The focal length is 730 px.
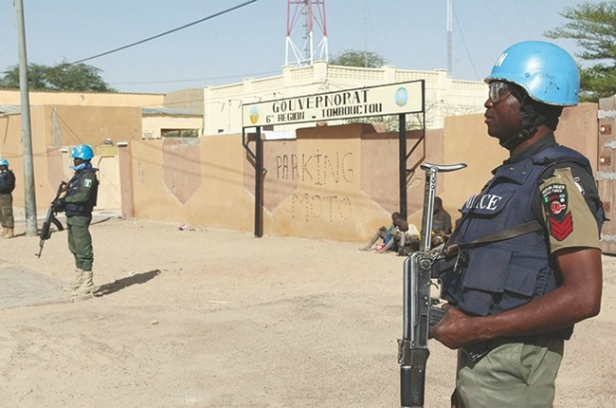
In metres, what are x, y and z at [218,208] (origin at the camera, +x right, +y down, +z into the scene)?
(-2.10, 0.10, 17.17)

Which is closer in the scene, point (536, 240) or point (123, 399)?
point (536, 240)

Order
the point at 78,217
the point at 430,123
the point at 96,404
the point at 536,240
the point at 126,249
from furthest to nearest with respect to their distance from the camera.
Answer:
the point at 430,123 > the point at 126,249 > the point at 78,217 > the point at 96,404 > the point at 536,240

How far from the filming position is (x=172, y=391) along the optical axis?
16.3 ft

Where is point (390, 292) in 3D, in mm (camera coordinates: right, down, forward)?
(938, 1003, 8289)

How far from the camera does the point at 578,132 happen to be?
955 centimetres

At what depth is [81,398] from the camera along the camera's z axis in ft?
16.0

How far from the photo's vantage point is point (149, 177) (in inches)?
792

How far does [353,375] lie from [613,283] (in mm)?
4454

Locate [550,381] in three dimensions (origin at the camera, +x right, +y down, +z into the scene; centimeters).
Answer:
(70, 51, 212)

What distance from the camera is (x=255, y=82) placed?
1264 inches

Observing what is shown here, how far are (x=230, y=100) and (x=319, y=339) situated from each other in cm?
2862

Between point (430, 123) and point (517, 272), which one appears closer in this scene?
point (517, 272)

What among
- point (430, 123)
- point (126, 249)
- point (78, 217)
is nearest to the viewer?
point (78, 217)

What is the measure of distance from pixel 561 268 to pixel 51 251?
487 inches

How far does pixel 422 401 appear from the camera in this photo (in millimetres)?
2232

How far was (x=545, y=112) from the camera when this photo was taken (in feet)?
7.18

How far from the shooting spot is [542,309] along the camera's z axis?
1974mm

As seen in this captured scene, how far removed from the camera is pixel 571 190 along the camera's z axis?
1.98 m

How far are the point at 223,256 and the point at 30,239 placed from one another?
18.2 ft

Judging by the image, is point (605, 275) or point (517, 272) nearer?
point (517, 272)

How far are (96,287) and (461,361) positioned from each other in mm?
7181

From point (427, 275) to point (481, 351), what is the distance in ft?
0.88
